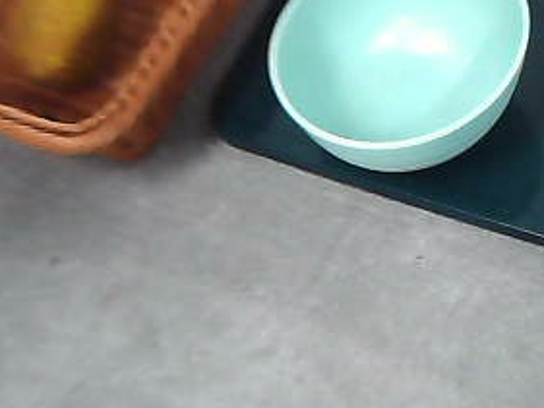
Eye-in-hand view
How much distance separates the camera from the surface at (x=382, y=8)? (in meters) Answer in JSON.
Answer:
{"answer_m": 0.451}
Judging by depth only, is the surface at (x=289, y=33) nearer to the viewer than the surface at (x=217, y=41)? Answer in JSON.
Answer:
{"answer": true}
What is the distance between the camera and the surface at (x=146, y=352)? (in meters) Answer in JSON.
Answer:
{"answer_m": 0.427}
